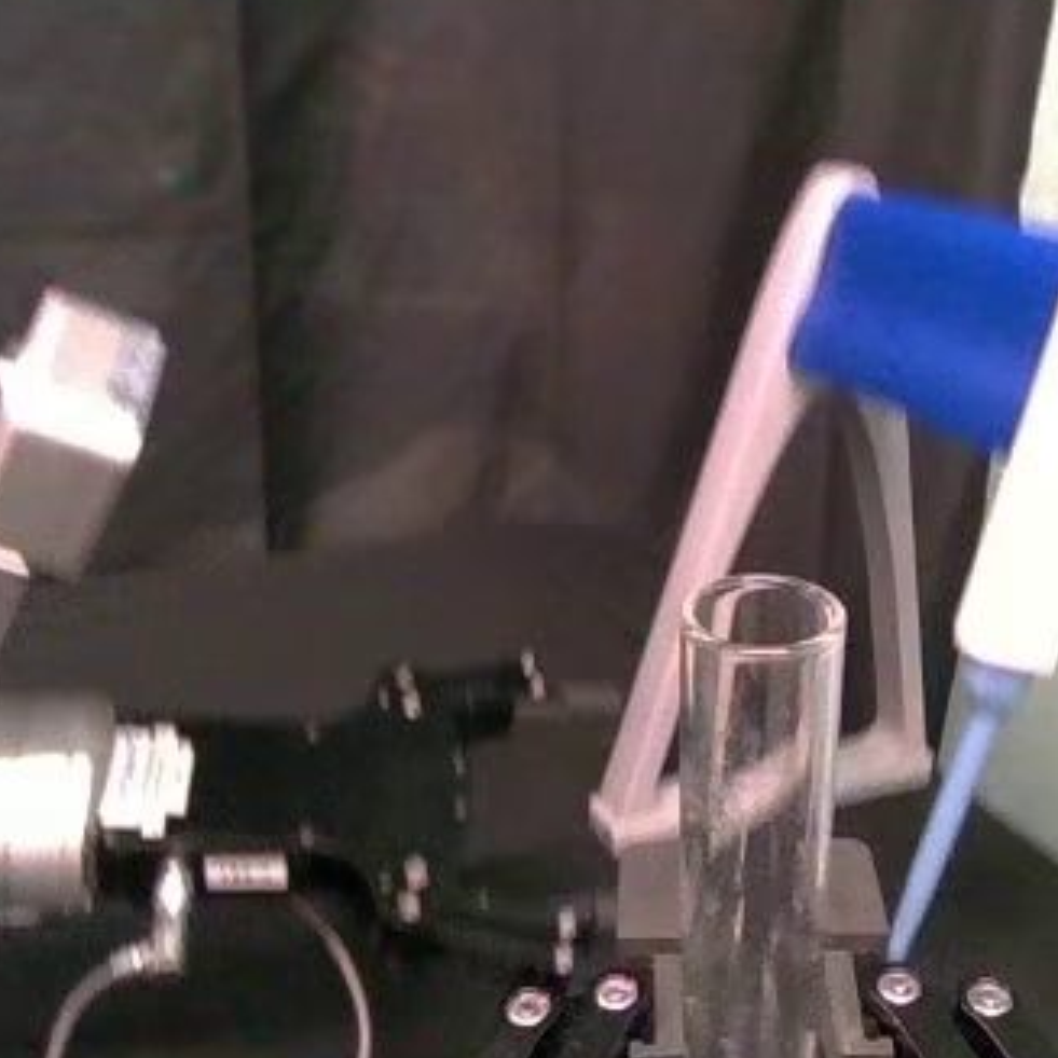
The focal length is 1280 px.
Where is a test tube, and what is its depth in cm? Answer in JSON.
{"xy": [774, 706], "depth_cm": 13.1}
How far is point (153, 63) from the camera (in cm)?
64.3
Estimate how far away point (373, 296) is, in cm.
75.9
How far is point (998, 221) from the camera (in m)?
0.41
